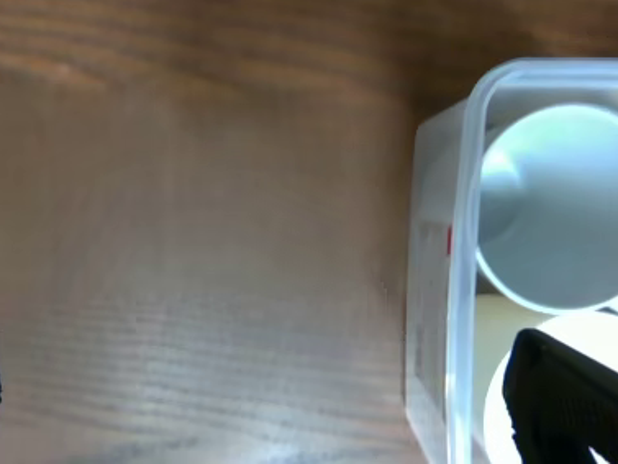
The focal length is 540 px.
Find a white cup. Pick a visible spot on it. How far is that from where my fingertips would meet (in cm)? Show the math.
Where the fingertips would meet: at (245, 362), depth ≈ 9.5 cm
White cup: at (577, 192), depth ≈ 22.6 cm
Ahead = object depth - fingertip depth = 22.6 - 9.5 = 13.1 cm
Right of the fingertips ≈ 14.0 cm
Down from the fingertips ≈ -2.5 cm
Straight-line distance = √(ahead² + right² + down²) = √(13.1² + 14.0² + (-2.5)²) = 19.3 cm
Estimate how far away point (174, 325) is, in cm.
27.9
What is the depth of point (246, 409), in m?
0.280
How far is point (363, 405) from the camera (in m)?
0.281
